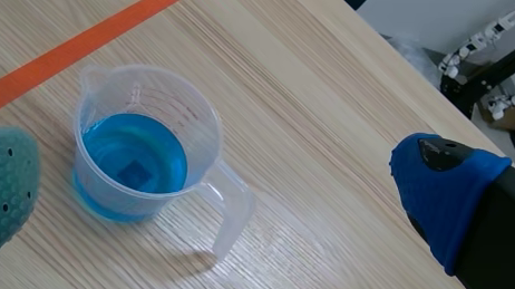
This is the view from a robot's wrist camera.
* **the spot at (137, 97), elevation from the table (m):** 0.06
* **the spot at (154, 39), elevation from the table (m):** 0.00
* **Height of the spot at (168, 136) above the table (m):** 0.03
